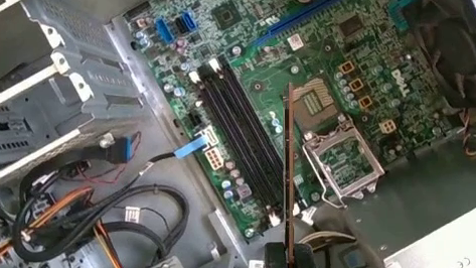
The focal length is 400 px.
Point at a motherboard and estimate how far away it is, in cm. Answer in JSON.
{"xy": [291, 8], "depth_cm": 37.0}
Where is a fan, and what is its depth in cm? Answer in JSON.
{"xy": [472, 28], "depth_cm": 24.8}
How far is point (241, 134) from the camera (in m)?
0.37
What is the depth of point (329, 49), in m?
0.37
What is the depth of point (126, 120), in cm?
32.1
